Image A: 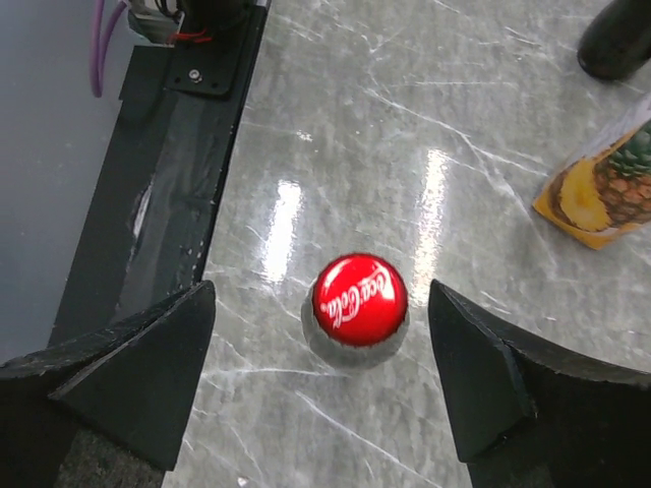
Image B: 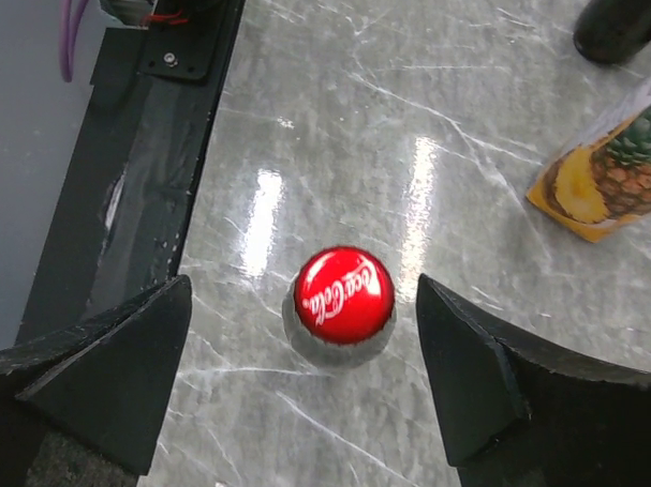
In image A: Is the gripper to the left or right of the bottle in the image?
left
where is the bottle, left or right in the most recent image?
right
